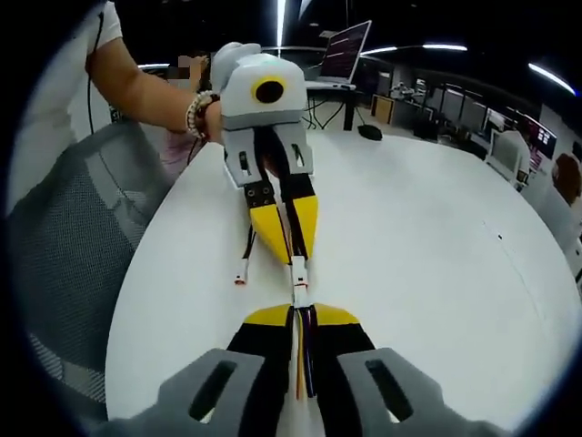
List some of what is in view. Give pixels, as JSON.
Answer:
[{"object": "open laptop", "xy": [346, 57]}]

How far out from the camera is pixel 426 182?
0.332 metres

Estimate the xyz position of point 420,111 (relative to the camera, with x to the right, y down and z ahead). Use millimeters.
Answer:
(3066, -2755, 3476)

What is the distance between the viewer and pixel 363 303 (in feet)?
0.514

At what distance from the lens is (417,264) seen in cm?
18.6

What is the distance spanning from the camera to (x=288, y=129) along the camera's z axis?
0.161 meters

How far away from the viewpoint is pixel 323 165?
1.185 ft

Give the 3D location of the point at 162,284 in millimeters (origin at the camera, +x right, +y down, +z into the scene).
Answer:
(-145, 67, 162)

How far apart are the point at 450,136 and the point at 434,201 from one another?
5.015m

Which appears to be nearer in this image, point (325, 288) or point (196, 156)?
point (325, 288)

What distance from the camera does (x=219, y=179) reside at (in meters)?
0.318

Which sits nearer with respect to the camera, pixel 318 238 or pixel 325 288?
pixel 325 288

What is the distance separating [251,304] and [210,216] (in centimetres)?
14.2

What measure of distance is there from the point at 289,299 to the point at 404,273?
123mm

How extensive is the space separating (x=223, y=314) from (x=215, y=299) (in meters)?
0.018

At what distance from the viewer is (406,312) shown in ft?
0.477

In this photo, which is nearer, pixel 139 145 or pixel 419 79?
pixel 139 145

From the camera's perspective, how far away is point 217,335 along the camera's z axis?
132 millimetres
